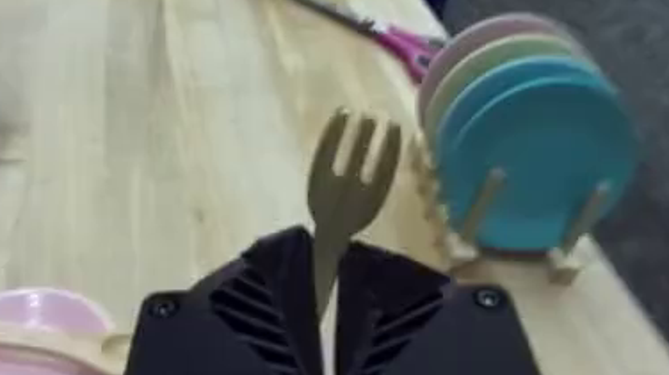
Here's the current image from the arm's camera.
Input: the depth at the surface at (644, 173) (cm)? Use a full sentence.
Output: Relative to the camera, the surface at (644, 173) sits at a depth of 215.2 cm.
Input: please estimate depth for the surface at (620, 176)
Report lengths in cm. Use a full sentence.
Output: Along the camera's viewing axis, the surface at (620, 176) is 37.9 cm out.
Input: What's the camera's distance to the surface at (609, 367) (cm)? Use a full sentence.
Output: The estimated depth of the surface at (609, 367) from the camera is 36.6 cm.
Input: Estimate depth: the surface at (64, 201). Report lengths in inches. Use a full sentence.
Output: Relative to the camera, the surface at (64, 201) sits at a depth of 14.5 in.
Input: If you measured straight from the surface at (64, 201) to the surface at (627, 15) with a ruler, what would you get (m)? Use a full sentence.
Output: From the surface at (64, 201) to the surface at (627, 15) it is 3.338 m.
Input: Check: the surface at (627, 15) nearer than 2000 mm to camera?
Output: No.
